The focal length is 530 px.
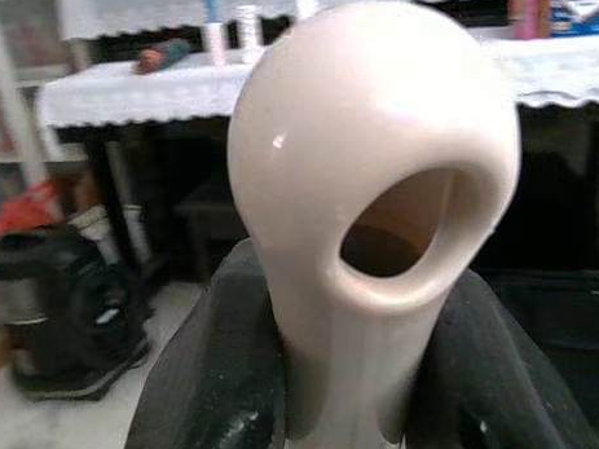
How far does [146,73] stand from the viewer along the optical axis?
1205 millimetres

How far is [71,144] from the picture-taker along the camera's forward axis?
131.9 centimetres

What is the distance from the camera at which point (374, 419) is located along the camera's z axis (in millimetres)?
73

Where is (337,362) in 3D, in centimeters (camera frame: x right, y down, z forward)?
(0.5, 1.7, 6.5)

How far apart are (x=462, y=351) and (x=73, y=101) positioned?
1346 millimetres

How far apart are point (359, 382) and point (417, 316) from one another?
0.01 meters

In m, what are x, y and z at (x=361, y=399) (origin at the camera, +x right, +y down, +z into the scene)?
(0.008, 0.023, 0.069)

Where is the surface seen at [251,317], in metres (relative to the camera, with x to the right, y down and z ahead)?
(-0.006, 0.012, 0.071)

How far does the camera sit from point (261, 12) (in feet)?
4.29

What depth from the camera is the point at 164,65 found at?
1.25m

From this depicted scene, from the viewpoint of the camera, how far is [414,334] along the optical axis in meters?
0.06

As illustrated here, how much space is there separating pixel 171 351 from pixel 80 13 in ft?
5.15

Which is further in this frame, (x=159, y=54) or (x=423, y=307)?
(x=159, y=54)

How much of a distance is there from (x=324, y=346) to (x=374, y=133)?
0.086 feet

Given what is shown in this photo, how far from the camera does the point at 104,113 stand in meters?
1.24

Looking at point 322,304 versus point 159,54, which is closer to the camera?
point 322,304

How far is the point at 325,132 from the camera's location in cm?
6.4

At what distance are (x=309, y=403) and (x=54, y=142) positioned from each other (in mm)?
1393

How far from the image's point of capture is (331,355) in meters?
0.07
